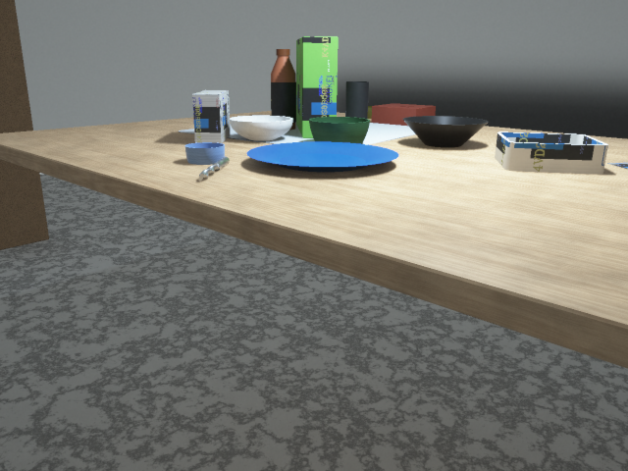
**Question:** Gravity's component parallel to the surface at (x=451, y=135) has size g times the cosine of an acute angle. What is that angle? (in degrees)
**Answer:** 44

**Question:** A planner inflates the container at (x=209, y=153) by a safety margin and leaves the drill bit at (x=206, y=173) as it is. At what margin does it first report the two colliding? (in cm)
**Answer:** 0.6

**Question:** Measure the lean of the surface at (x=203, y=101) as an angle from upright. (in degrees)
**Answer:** 0

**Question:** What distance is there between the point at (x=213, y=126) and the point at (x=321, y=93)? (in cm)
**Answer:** 22.4

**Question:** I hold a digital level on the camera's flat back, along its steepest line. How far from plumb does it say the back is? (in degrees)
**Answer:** 18

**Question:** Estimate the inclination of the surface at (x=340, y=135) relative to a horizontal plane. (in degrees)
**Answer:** 72

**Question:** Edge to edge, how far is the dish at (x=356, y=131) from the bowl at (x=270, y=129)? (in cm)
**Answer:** 4.2

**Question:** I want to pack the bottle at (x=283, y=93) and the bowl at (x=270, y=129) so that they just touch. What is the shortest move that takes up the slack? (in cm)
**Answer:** 8.7

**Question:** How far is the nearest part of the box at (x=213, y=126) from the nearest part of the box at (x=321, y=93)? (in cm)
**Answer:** 14.6

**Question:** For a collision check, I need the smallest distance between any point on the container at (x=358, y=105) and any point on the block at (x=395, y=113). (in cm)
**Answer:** 1.2

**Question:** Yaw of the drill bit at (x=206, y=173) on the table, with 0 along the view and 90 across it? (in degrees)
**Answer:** 6

